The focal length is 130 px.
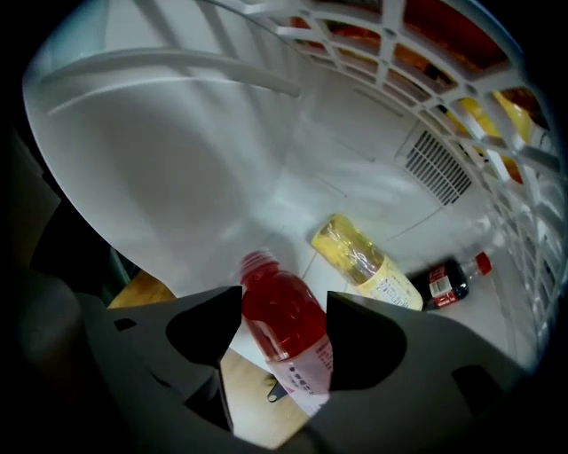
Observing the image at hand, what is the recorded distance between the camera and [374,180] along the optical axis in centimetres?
14.3

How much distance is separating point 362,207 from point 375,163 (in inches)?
2.48

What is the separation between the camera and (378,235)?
7.03 inches

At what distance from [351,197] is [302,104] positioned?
13.6cm

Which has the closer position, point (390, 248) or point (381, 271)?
point (381, 271)

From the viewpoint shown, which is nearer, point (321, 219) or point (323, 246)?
point (323, 246)

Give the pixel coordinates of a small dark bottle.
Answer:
[450,280]

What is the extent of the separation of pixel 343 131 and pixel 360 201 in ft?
0.31

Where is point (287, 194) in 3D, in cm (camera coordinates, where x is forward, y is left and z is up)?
(21.4, -0.9, 4.7)

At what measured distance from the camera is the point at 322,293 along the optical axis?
0.17 metres

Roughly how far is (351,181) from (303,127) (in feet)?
0.30

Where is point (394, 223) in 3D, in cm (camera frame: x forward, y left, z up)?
(15.6, -15.8, 0.1)

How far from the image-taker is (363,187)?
0.16 m

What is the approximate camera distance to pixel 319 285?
173 millimetres

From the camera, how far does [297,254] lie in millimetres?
192

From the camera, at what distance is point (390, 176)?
0.13m

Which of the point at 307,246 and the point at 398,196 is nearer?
the point at 398,196

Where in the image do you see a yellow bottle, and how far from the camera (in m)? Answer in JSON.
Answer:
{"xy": [363, 262], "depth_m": 0.147}

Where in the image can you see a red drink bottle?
(281, 315)

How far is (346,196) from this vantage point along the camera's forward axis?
0.573ft
